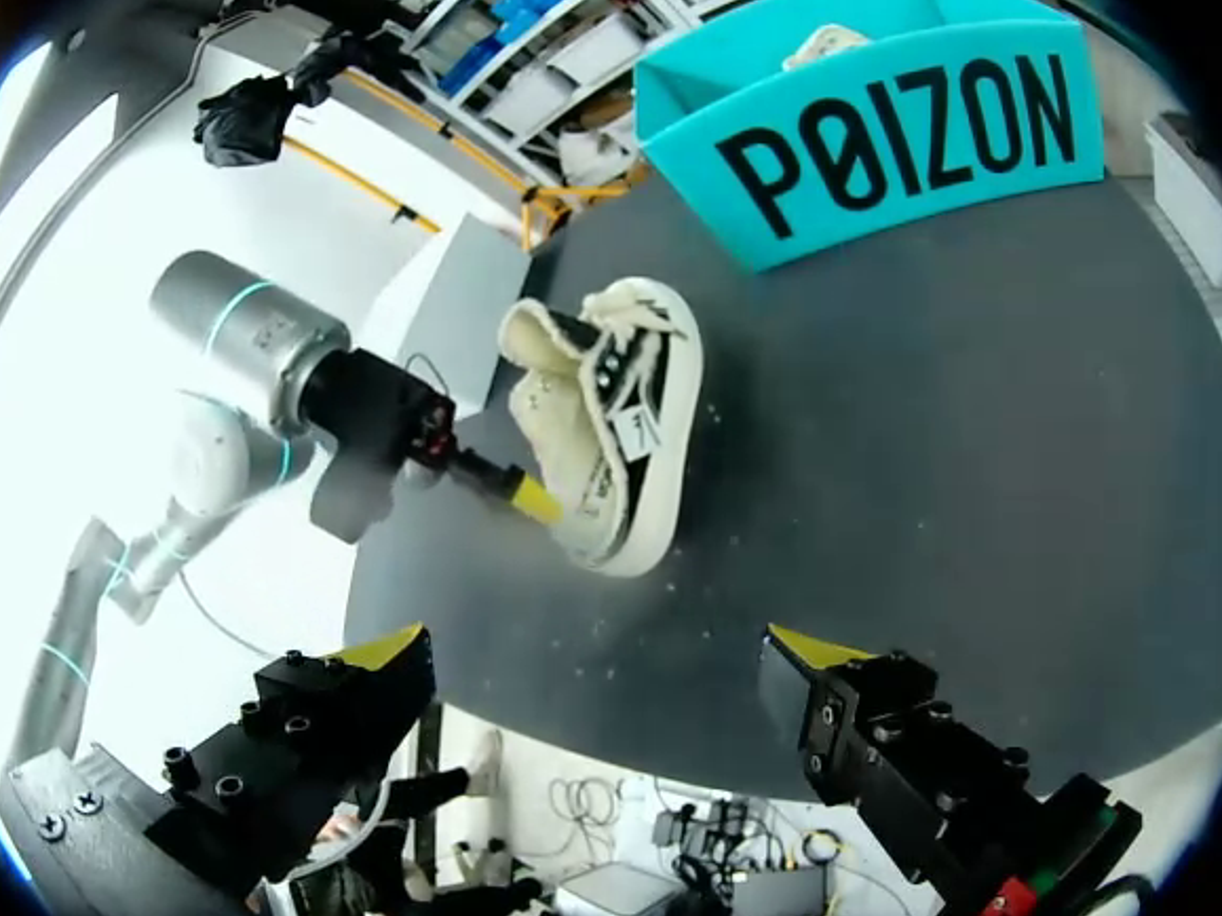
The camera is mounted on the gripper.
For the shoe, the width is 0.13 m.
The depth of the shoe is 0.29 m.
